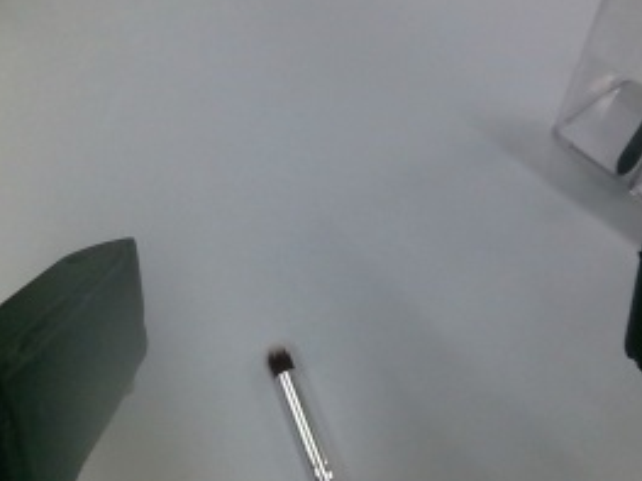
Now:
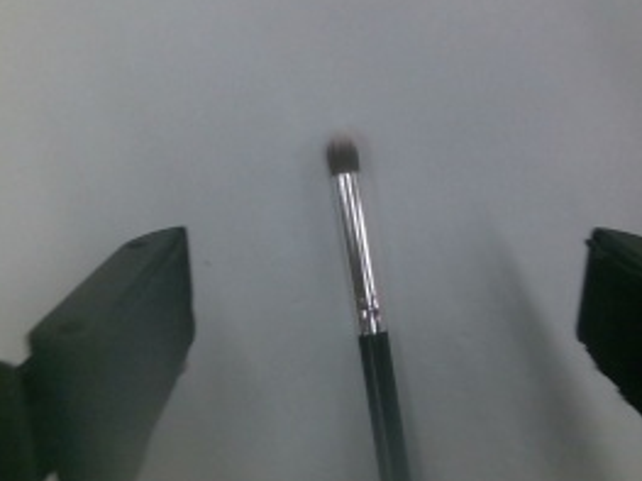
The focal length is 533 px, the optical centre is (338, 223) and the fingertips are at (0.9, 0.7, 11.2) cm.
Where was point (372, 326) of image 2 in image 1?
out of view
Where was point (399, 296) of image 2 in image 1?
[347, 460]
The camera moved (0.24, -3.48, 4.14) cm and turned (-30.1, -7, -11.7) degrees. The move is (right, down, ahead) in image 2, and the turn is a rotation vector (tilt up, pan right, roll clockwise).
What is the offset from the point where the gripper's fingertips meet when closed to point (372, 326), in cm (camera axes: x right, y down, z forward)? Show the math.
In image 1: out of view, so can't triangulate
Depth by eye ≈ 13.5 cm
Right of the camera = (x - centre x) · depth / focal length = (372 - 338) · 13.5 / 533 = 0.9 cm
Down from the camera = (y - centre y) · depth / focal length = (326 - 223) · 13.5 / 533 = 2.6 cm
Offset = (right, down, depth) - fingertips = (0.9, 2.6, 13.5) - (0.9, 0.7, 11.2) = (0.0, 1.9, 2.3) cm
Between the fingers? no
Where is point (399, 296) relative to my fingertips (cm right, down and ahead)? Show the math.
In image 1: (347, 460)
Lens distortion: small
Without the rotation = (347, 460) rotated by (30.1, 7, 11.7) degrees = (393, 171)
Disparity in y = 171 - 296 = -125 px
Pixels from centre = 171 - 223 = -52 px
Depth = (focal length · move down - pixels from centre · move ahead) / disparity = (533 · (-3.48) - (-52) · 4.14) / (-125) = (-1854.84 - (-215.28)) / (-125) = -1639.56 / (-125) = 13.1 cm
Right of the camera = (x - centre x) · depth / focal length = (399 - 338) · 13.1 / 533 = 1.5 cm
Down from the camera = (y - centre y) · depth / focal length = (296 - 223) · 13.1 / 533 = 1.8 cm
Offset = (right, down, depth) - fingertips = (1.5, 1.8, 13.1) - (0.9, 0.7, 11.2) = (0.6, 1.1, 1.9) cm
Between the fingers? maybe
